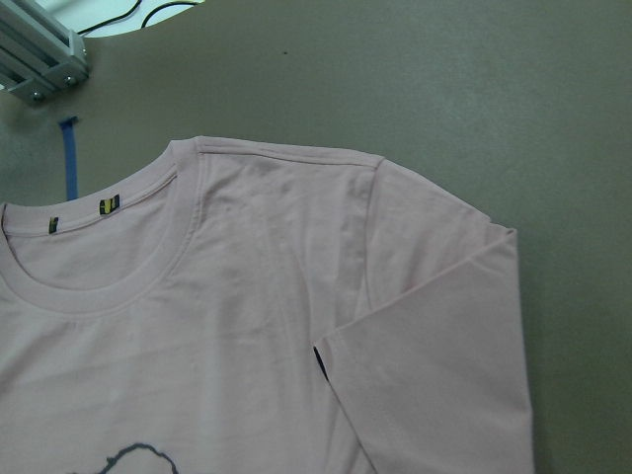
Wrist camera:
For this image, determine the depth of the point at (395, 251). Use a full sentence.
Measured from the camera, the point at (395, 251) is 263 millimetres away.
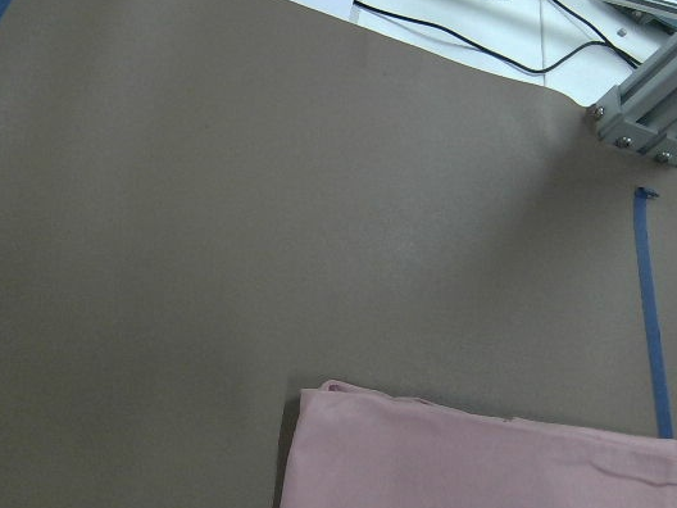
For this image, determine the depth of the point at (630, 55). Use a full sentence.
Measured from the camera, the point at (630, 55) is 668 millimetres away.
